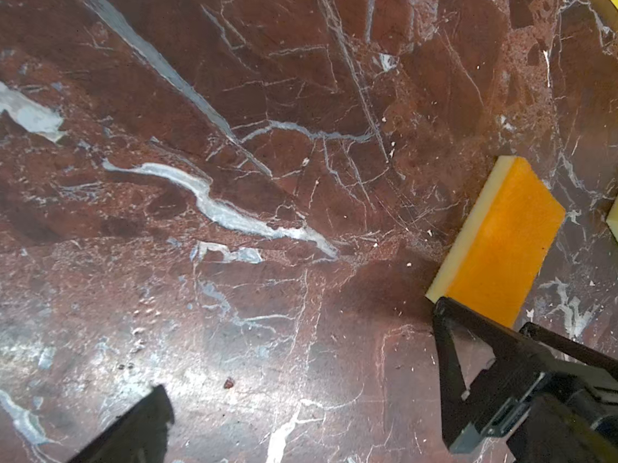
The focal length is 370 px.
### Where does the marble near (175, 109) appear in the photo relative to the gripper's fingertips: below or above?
above

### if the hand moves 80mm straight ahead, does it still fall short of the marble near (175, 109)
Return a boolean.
true

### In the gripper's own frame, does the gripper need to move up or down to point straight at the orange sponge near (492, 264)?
down

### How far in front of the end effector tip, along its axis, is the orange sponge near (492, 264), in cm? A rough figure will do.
roughly 15cm

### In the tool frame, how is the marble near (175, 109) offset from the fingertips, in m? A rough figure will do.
left: 0.08m / up: 0.05m / forward: 0.12m

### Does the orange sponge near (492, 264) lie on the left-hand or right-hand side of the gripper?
right

